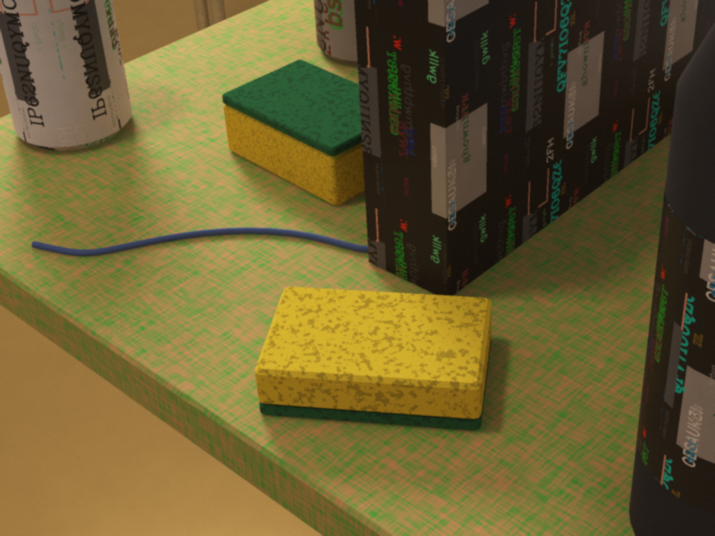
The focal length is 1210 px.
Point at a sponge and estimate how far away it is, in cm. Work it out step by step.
Location: (377, 358)
Edge pixels: (263, 348), (488, 365)
Apparent size = sqrt((488 - 263)**2 + (365 - 348)**2) = 226 px
Actual size ~ 9.9 cm
Depth = focal length * actual size / apparent size = 1210 * 9.9 / 226 = 53.0 cm
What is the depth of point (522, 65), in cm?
57.4
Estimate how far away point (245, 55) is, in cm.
84.4
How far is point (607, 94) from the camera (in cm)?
64.7
